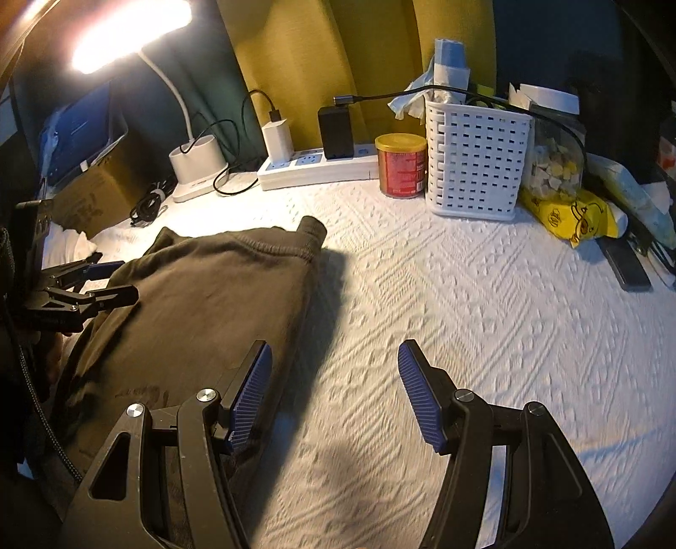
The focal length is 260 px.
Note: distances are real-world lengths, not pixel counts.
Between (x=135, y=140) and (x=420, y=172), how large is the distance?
19.80 inches

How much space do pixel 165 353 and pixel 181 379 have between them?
2.9cm

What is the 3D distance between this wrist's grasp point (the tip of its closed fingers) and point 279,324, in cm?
4.2

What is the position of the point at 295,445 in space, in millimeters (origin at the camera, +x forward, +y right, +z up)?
(124, -22, -95)

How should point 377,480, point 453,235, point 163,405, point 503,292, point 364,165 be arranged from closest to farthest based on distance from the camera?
point 377,480 → point 163,405 → point 503,292 → point 453,235 → point 364,165

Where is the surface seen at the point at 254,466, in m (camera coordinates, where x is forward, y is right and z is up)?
(0.107, -0.043, -0.101)

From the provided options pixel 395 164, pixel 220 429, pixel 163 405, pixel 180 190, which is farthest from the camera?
pixel 180 190

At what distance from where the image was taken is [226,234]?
206mm

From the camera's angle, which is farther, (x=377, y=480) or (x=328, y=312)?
(x=328, y=312)

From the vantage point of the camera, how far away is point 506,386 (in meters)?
0.122

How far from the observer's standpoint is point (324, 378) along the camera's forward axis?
0.151 meters

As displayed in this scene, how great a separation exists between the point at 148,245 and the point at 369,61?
372 mm

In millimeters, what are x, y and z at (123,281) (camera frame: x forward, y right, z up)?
(209, -223, -5)

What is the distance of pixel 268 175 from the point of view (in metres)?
0.313

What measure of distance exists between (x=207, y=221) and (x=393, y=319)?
10.22 inches

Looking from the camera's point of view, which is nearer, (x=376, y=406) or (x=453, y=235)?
(x=376, y=406)

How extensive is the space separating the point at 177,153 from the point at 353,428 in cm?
46.5

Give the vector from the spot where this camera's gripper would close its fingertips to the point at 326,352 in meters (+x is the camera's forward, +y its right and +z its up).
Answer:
(0.034, -0.006, -0.012)

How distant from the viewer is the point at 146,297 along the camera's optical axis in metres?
0.191

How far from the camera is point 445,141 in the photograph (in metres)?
0.185

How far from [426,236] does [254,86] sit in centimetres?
29.9

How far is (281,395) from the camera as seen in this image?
13.6cm

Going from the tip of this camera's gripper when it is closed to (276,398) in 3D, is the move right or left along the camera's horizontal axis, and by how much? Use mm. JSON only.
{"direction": "left", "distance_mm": 34}

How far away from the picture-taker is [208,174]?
38.0 centimetres

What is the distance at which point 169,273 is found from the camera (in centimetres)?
20.5

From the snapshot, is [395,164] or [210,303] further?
[395,164]

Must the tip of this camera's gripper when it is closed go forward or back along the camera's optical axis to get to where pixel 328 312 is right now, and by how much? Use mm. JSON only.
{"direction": "forward", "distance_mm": 55}
